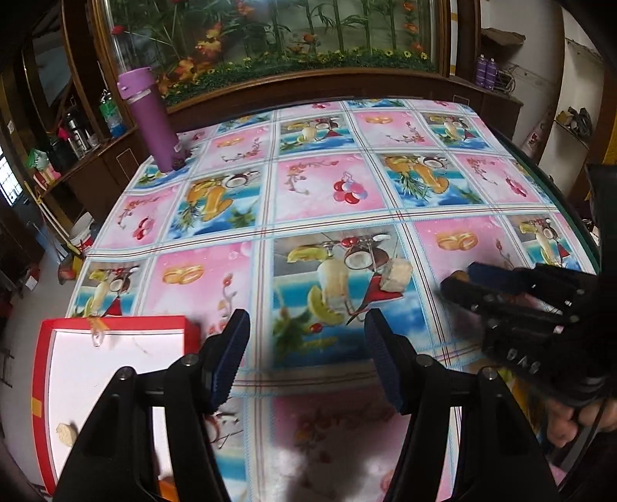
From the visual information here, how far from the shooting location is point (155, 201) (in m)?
0.323

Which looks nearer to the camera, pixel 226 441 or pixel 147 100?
pixel 226 441

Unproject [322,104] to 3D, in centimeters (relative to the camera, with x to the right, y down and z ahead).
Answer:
(3.5, -32.4, 43.8)

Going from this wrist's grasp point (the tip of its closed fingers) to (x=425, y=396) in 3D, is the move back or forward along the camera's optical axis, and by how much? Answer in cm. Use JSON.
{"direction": "back", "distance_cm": 7.4}

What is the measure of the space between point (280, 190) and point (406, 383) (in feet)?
0.857

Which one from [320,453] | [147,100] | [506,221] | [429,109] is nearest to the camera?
[320,453]

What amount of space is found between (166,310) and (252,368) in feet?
0.360

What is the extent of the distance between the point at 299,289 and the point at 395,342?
4.84 inches

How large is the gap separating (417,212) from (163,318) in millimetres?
268

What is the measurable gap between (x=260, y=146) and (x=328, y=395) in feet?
1.241

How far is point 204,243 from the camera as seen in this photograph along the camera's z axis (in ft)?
0.813

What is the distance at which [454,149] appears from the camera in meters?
0.322

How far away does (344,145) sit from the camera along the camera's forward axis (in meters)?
0.343

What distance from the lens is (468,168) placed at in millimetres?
287

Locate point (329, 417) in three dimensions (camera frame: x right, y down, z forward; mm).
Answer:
(17, 112, 135)

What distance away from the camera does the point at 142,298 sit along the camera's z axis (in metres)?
0.213

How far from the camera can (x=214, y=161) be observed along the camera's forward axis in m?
0.368

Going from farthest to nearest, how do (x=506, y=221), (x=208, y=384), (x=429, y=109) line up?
(x=429, y=109) → (x=506, y=221) → (x=208, y=384)

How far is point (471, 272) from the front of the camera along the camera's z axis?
164 mm

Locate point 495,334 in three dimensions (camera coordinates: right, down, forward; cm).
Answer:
(9.1, 3.8, 8.1)

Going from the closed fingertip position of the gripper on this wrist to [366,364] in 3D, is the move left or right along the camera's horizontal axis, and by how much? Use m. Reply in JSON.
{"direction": "right", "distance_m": 0.044}

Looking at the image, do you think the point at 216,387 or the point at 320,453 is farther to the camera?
the point at 320,453

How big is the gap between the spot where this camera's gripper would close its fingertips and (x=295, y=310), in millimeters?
61

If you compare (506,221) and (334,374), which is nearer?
(334,374)

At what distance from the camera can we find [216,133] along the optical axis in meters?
0.443

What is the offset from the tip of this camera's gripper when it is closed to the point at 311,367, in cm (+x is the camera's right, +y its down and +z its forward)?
(0.4, 4.8, 2.9)

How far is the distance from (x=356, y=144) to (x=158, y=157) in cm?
35.9
